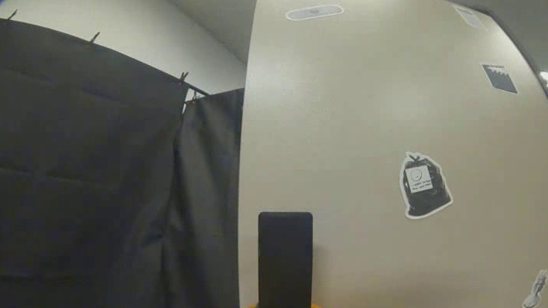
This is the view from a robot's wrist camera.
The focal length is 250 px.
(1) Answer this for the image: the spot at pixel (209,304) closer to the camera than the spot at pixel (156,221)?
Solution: yes
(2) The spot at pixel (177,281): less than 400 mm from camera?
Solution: no
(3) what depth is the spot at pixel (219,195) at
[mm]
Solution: 858 mm
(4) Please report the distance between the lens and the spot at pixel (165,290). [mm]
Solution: 790 mm
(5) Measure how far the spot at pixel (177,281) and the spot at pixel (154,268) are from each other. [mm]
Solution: 107 mm
